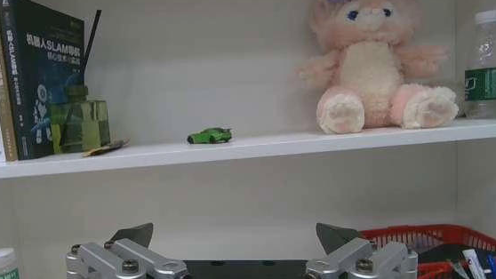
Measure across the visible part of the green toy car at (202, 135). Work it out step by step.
Physical size ≈ 7.9 cm
Edges: (186, 137), (231, 134)
Apparent size = √((231 - 186)² + (137 - 134)²) = 45 px
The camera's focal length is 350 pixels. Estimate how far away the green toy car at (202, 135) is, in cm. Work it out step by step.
Depth = focal length · physical size / apparent size = 350 · 7.9 / 45 = 61.4 cm
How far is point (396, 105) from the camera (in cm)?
55.8
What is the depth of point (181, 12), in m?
0.709
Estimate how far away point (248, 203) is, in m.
0.755
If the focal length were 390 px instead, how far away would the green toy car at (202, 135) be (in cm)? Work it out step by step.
Depth = focal length · physical size / apparent size = 390 · 7.9 / 45 = 68.5 cm
